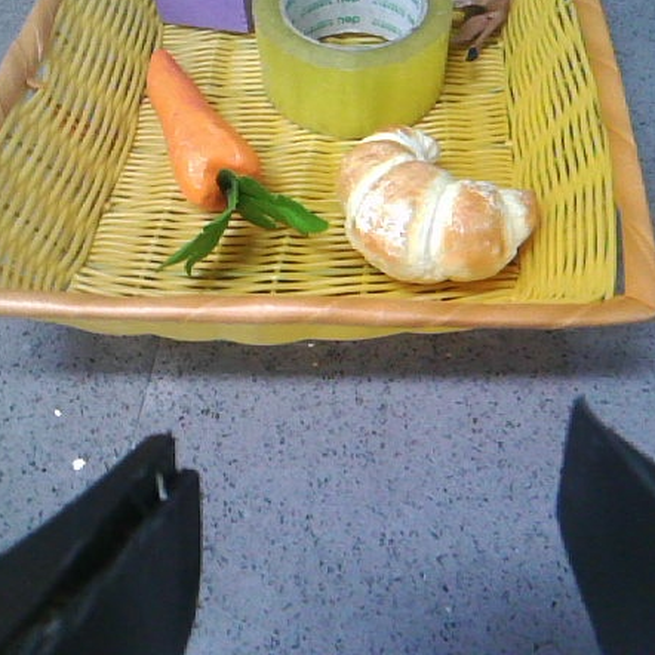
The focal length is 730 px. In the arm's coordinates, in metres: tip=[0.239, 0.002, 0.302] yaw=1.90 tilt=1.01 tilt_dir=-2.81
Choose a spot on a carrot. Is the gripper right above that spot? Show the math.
Carrot: at (194, 128)
Spot straight below the gripper: below the image
Gap right in the image ≈ -0.086 m
Gap up in the image ≈ 0.234 m
Image right, in the arm's axes = (cos(yaw), sin(yaw)) = (cos(1.90), sin(1.90)) = (-0.323, 0.946)
Image up, in the arm's axes = (-sin(yaw), cos(yaw)) = (-0.946, -0.323)
Move = gap right · image right + gap up · image up = -0.086 · (-0.323, 0.946) + 0.234 · (-0.946, -0.323) = (-0.194, -0.157) m
Target = tip + move = (0.239, 0.002) + (-0.194, -0.157) = (0.045, -0.155) m
Length of the move = √((-0.194)² + (-0.157)²) = 0.250 m
Lined up (within 0.02 m)? 0.250 ≥ 0.02, so no
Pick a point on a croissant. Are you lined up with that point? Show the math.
Croissant: at (431, 217)
Spot straight below the gripper: below the image
Gap right in the image ≈ 0.026 m
Gap up in the image ≈ 0.168 m
Image right, in the arm's axes = (cos(yaw), sin(yaw)) = (cos(1.90), sin(1.90)) = (-0.323, 0.946)
Image up, in the arm's axes = (-sin(yaw), cos(yaw)) = (-0.946, -0.323)
Move = gap right · image right + gap up · image up = 0.026 · (-0.323, 0.946) + 0.168 · (-0.946, -0.323) = (-0.167, -0.030) m
Target = tip + move = (0.239, 0.002) + (-0.167, -0.030) = (0.072, -0.028) m
Length of the move = √((-0.167)² + (-0.030)²) = 0.170 m
Lined up (within 0.02 m)? 0.170 ≥ 0.02, so no
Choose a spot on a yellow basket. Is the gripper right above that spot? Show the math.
Yellow basket: at (277, 307)
Spot straight below the gripper: below the image
Gap right in the image ≈ -0.036 m
Gap up in the image ≈ 0.109 m
Image right, in the arm's axes = (cos(yaw), sin(yaw)) = (cos(1.90), sin(1.90)) = (-0.323, 0.946)
Image up, in the arm's axes = (-sin(yaw), cos(yaw)) = (-0.946, -0.323)
Move = gap right · image right + gap up · image up = -0.036 · (-0.323, 0.946) + 0.109 · (-0.946, -0.323) = (-0.091, -0.069) m
Target = tip + move = (0.239, 0.002) + (-0.091, -0.069) = (0.148, -0.067) m
Length of the move = √((-0.091)² + (-0.069)²) = 0.114 m
Lined up (within 0.02 m)? 0.114 ≥ 0.02, so no
